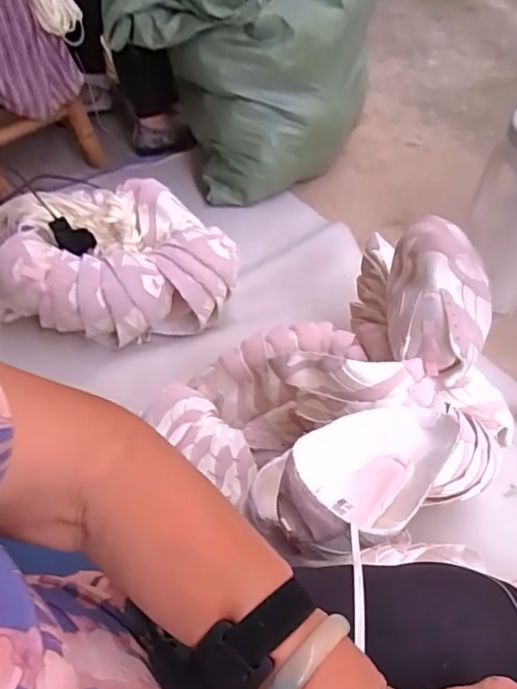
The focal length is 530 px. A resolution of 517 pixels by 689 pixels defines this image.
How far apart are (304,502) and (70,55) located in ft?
4.09

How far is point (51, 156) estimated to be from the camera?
1632mm

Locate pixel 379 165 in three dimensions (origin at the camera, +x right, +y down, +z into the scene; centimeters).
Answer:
(34.4, -44.8, 153.4)

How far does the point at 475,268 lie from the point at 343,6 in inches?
31.21

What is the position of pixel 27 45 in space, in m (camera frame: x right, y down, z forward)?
(-0.431, -0.557, 1.353)

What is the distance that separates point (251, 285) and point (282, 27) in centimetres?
49.2

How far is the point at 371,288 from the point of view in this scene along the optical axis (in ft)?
3.03

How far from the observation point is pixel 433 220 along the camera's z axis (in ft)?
2.65

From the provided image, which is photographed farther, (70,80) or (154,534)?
(70,80)

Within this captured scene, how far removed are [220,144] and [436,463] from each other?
3.511 feet

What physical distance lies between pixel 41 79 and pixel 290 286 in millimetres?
689

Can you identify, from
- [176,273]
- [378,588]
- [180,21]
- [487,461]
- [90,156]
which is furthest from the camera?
[90,156]

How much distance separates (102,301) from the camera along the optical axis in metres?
1.04

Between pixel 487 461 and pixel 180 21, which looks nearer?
pixel 487 461

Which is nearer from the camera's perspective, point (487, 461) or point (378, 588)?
point (378, 588)

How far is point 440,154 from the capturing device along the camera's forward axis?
1.56 metres

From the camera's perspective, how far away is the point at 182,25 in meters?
1.19

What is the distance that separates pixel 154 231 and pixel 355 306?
431 mm

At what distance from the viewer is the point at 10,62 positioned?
4.498 feet

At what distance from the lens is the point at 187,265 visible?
1.06 meters

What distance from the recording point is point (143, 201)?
114.4 centimetres

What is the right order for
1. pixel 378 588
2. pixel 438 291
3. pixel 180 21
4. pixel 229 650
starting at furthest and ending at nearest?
1. pixel 180 21
2. pixel 438 291
3. pixel 378 588
4. pixel 229 650

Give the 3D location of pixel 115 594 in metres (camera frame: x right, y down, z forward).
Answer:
(-0.098, 0.176, 0.358)
